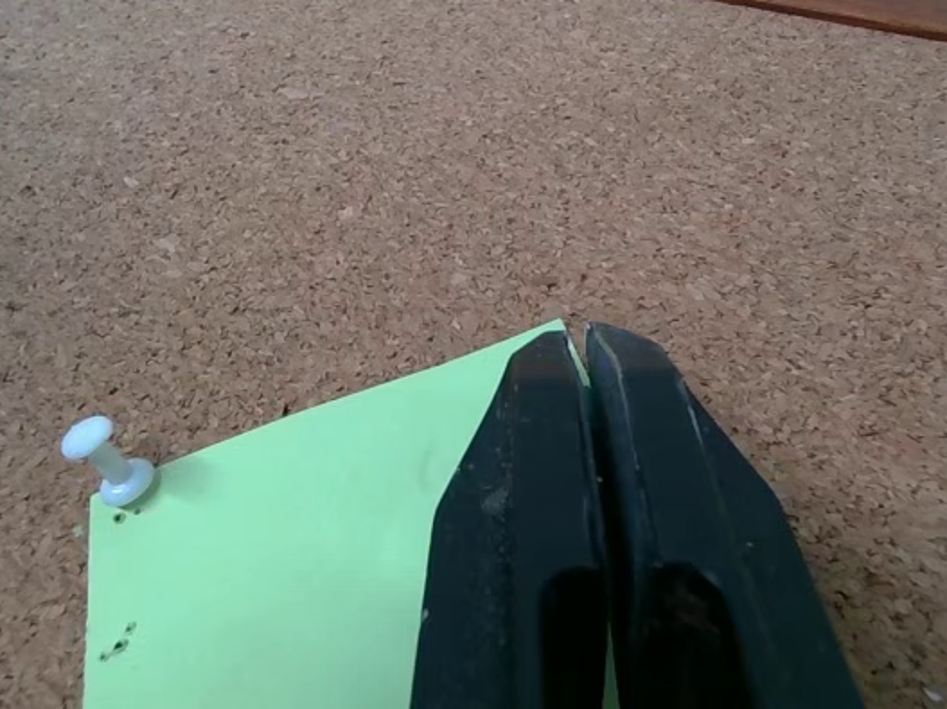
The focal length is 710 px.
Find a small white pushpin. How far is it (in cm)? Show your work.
Pixel: (130, 476)
Edge pixels: (74, 424), (139, 496)
Apparent span = sqrt((139 - 74)^2 + (496 - 424)^2) = 97 px
Actual span ≈ 1.4 cm
Depth = focal length * actual span / apparent span = 710 * 1.4 / 97 = 10.2 cm
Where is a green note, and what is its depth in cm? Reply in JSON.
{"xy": [261, 584], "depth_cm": 9.5}
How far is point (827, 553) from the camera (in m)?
0.090
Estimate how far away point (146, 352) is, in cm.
12.3
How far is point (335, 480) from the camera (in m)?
0.104
